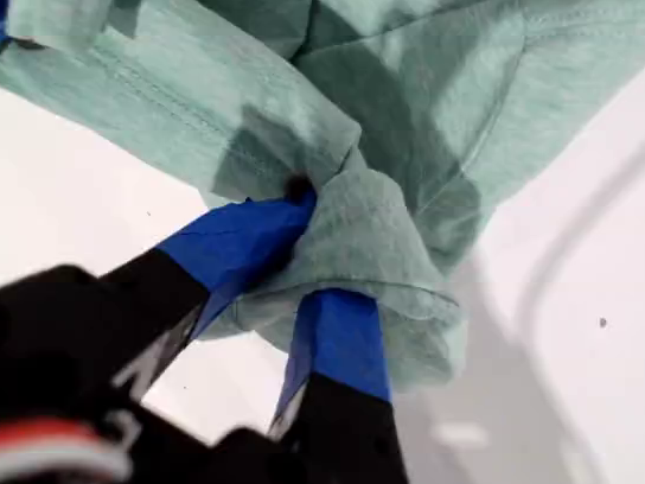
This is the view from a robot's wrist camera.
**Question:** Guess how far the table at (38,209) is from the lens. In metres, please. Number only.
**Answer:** 0.315

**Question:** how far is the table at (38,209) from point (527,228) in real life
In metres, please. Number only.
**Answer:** 0.250

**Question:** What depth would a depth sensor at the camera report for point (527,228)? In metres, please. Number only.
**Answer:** 0.212

